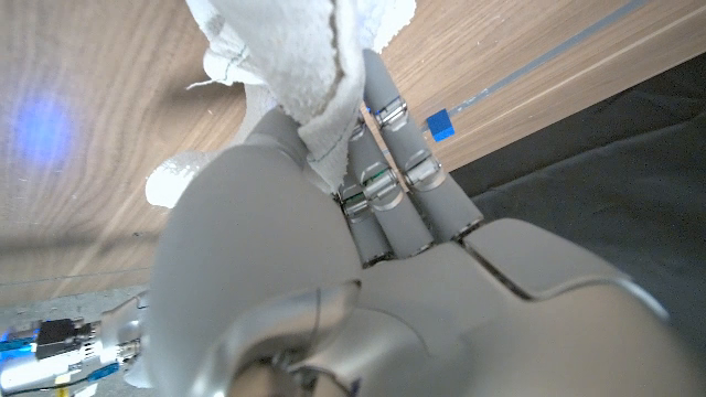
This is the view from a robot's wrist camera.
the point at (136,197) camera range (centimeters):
30
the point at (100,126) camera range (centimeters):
19
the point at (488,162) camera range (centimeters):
52
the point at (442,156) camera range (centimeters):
47
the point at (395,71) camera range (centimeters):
23
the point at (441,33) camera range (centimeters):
21
